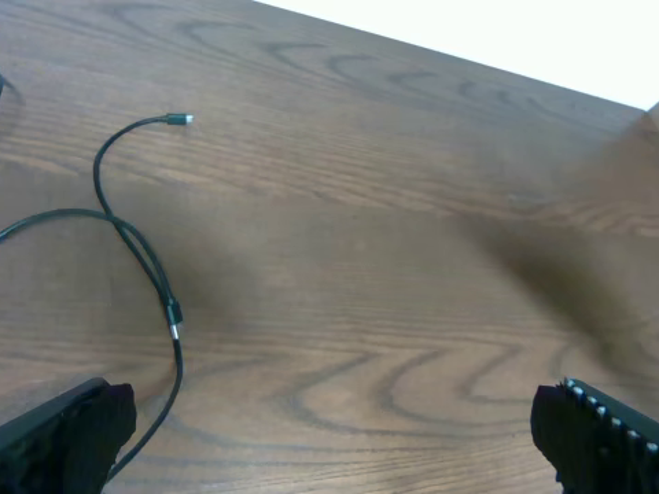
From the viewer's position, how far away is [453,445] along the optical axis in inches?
16.99

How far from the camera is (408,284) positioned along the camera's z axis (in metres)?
0.505

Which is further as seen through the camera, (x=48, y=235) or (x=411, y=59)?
(x=411, y=59)

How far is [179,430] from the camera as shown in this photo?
1.157 feet

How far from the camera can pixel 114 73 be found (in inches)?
19.57

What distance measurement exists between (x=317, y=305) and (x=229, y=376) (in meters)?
0.112

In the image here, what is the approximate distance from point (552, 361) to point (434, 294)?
6.72 inches

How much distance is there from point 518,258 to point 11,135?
591 millimetres

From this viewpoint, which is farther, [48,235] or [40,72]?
[40,72]

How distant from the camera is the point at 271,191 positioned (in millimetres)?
498

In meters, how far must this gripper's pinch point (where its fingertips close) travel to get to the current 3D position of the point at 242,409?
0.310

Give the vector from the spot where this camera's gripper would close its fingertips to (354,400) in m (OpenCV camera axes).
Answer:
(0.023, 0.110, 0.322)

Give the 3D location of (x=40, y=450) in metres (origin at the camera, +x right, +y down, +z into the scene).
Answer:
(-0.044, 0.031, 0.067)

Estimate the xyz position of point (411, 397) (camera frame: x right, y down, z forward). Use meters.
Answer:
(0.081, 0.149, 0.439)

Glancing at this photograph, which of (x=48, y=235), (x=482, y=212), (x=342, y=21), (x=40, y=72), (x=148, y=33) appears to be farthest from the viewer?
(x=342, y=21)

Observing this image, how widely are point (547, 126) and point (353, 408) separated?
2.106ft

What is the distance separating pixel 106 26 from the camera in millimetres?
525

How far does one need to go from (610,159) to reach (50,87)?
0.888 m

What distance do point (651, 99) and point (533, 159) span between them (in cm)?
48.7

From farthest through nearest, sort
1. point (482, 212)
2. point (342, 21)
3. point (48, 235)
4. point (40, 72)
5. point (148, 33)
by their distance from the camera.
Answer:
1. point (342, 21)
2. point (482, 212)
3. point (148, 33)
4. point (40, 72)
5. point (48, 235)

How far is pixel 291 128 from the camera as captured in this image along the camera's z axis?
556 millimetres

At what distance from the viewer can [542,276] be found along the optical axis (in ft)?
1.952

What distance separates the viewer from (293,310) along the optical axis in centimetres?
43.8

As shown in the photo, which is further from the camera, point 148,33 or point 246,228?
point 148,33

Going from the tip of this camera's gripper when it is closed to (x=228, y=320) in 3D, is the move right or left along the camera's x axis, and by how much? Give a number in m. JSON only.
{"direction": "left", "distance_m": 0.093}

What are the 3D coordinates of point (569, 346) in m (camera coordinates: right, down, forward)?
(0.301, 0.125, 0.551)

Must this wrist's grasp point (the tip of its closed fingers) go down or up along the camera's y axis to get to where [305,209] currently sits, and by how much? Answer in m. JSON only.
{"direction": "up", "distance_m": 0.076}
